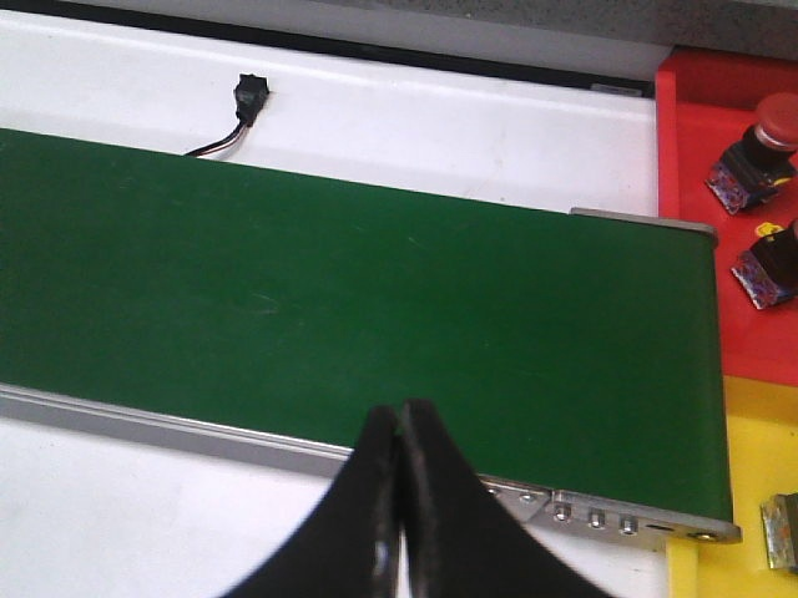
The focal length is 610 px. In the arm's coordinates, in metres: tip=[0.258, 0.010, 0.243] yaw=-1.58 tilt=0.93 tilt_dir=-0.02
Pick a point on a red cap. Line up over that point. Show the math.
Red cap: pixel (777, 111)
Where the gripper would land: (407, 575)
Offset right in the image: about 0.219 m
Offset up in the image: about 0.241 m
Image right, in the arm's axes = (cos(yaw), sin(yaw)) = (cos(-1.58), sin(-1.58)) = (-0.009, -1.000)
Image up, in the arm's axes = (-sin(yaw), cos(yaw)) = (1.000, -0.009)
Move = offset right * image right + offset up * image up = 0.219 * (-0.009, -1.000) + 0.241 * (1.000, -0.009) = (0.239, -0.221) m
Target = tip + move = (0.258, 0.010) + (0.239, -0.221) = (0.497, -0.211) m
Length of the move = sqrt(0.239^2 + (-0.221)^2) = 0.326 m
Lined up before the move (within 0.02 m)? 0.326 >= 0.02, so no
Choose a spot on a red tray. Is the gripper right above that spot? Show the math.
Red tray: pixel (711, 92)
Where the gripper would land: (407, 575)
Offset right in the image: about 0.227 m
Offset up in the image: about 0.325 m
Image right, in the arm's axes = (cos(yaw), sin(yaw)) = (cos(-1.58), sin(-1.58)) = (-0.009, -1.000)
Image up, in the arm's axes = (-sin(yaw), cos(yaw)) = (1.000, -0.009)
Move = offset right * image right + offset up * image up = 0.227 * (-0.009, -1.000) + 0.325 * (1.000, -0.009) = (0.323, -0.230) m
Target = tip + move = (0.258, 0.010) + (0.323, -0.230) = (0.581, -0.220) m
Length of the move = sqrt(0.323^2 + (-0.230)^2) = 0.397 m
Lined up (within 0.02 m)? 0.397 >= 0.02, so no
